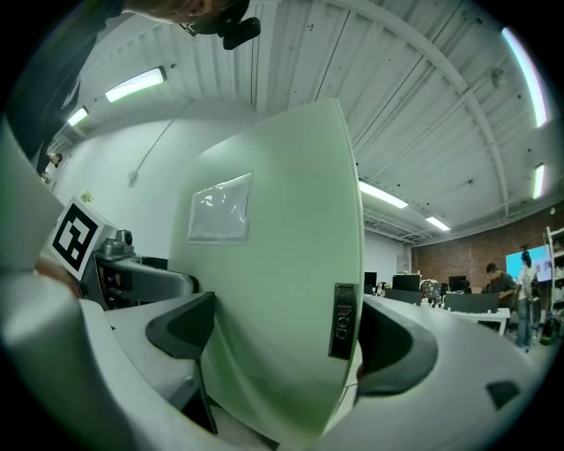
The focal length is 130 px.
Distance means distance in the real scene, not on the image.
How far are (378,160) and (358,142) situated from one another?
0.513 meters

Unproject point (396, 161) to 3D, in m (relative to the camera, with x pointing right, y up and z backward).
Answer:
(1.777, 0.995, -1.587)

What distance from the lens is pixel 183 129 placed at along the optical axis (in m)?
1.014

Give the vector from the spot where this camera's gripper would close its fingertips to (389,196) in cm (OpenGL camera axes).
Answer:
(181.2, 53.3, -177.0)

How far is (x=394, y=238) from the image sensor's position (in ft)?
14.524

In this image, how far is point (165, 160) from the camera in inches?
35.28

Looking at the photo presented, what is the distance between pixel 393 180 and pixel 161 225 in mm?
3287

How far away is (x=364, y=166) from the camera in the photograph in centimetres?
189.8

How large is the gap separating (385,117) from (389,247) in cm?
505.6

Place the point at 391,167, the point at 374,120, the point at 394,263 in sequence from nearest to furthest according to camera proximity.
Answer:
the point at 374,120 < the point at 391,167 < the point at 394,263

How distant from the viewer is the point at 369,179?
7.066 ft

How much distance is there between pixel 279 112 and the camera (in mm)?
1283

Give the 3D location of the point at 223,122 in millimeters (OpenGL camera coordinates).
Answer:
(-606, 1055, -1106)

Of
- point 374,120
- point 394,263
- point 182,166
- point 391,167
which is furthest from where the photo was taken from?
point 394,263

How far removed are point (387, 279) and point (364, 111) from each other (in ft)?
17.986

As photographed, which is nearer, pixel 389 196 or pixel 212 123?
pixel 212 123

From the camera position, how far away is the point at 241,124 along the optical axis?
1130 millimetres

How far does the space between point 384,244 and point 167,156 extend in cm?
632.3

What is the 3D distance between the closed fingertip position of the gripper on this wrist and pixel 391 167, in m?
2.650

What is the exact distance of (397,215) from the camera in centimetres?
325.7

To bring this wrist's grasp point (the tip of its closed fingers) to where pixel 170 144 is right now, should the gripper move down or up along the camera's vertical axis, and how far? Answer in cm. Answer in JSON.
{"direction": "up", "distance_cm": 83.1}

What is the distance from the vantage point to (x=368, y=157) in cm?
170.0

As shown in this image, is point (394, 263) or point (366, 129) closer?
point (366, 129)

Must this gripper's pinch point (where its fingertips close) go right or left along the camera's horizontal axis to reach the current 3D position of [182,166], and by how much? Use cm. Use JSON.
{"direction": "left", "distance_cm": 82.7}

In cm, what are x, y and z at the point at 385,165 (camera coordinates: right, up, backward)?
(166.0, 96.8, -172.1)

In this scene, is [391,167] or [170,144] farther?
[391,167]

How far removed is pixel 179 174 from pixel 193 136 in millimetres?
472
